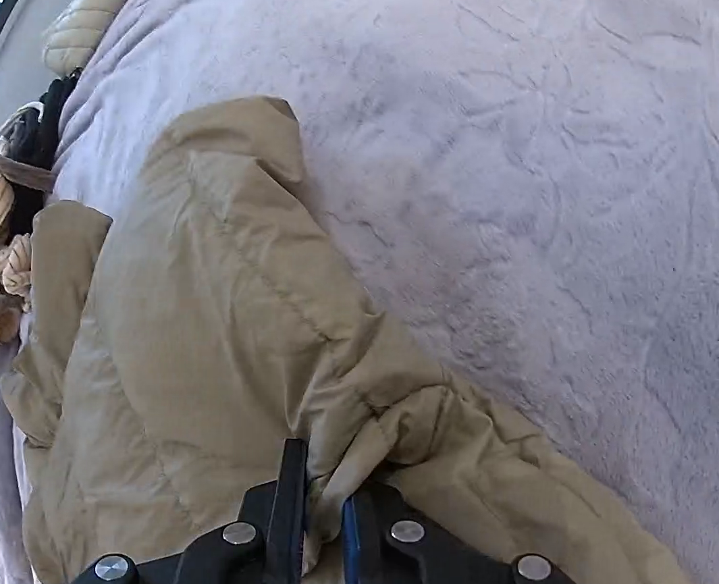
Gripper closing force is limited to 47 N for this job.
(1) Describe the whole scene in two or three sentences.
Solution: A black two-fingered gripper is pinching the fabric of a tan, quilted puffer garment. The garment lies on a soft, plush cover in a pale lavender-grey colour. A few partly visible items, including something black and a cream quilted object, are at the left edge.
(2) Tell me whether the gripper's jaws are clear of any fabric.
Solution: No, fabric is bunched between the jaws.
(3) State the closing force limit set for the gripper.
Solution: The gripper's closing force limit is 47 N.
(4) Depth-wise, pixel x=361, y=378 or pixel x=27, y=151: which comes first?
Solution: pixel x=361, y=378
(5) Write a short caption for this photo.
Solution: Gripper pinching a tan puffer garment
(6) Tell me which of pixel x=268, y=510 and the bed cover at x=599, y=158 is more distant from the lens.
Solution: the bed cover at x=599, y=158
